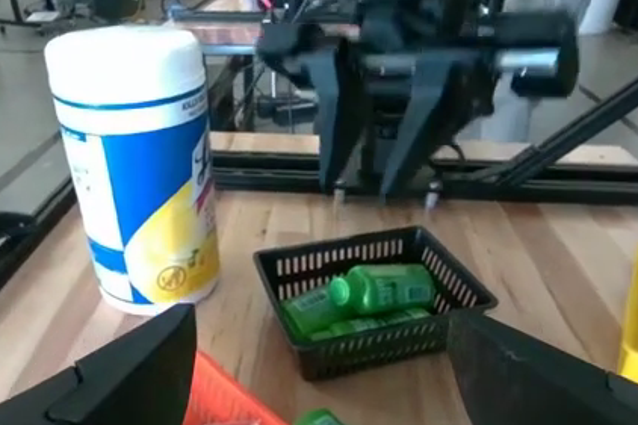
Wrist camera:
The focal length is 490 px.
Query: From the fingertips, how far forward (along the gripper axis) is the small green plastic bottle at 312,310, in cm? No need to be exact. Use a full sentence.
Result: The forward distance from the fingertips along the tool axis to the small green plastic bottle at 312,310 is 24 cm.
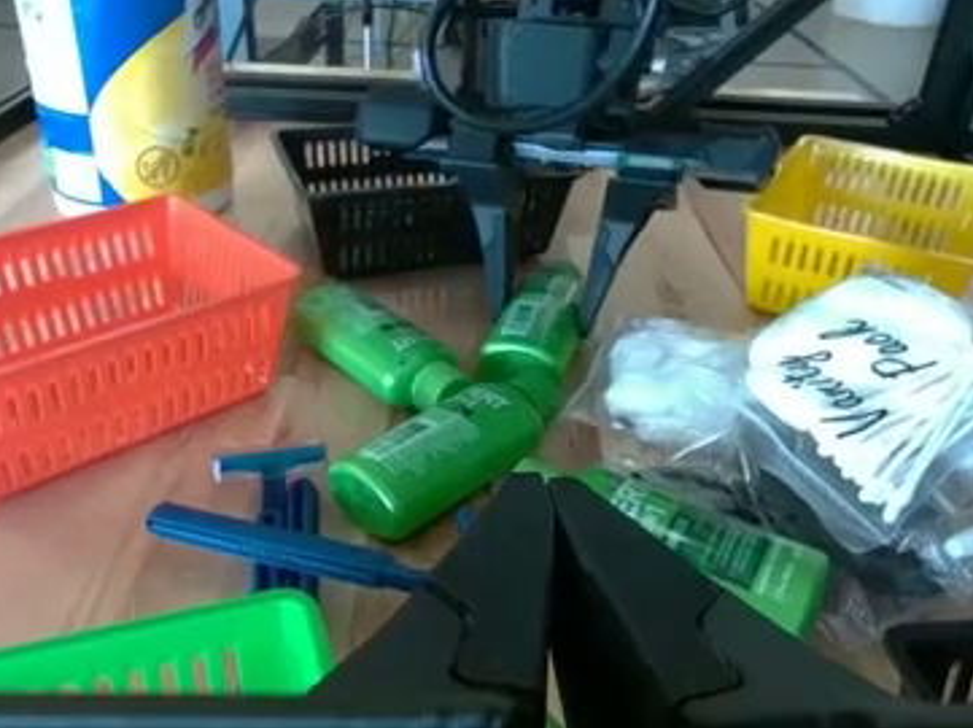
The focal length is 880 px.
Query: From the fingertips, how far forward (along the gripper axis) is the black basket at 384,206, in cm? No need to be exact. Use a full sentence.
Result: The forward distance from the fingertips along the tool axis to the black basket at 384,206 is 36 cm.
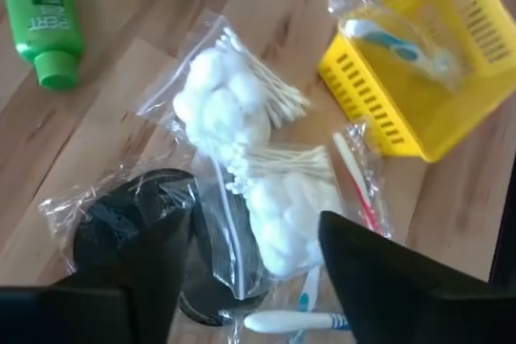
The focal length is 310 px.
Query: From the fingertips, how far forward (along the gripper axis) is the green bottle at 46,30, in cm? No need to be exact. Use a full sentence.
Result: The forward distance from the fingertips along the tool axis to the green bottle at 46,30 is 10 cm.
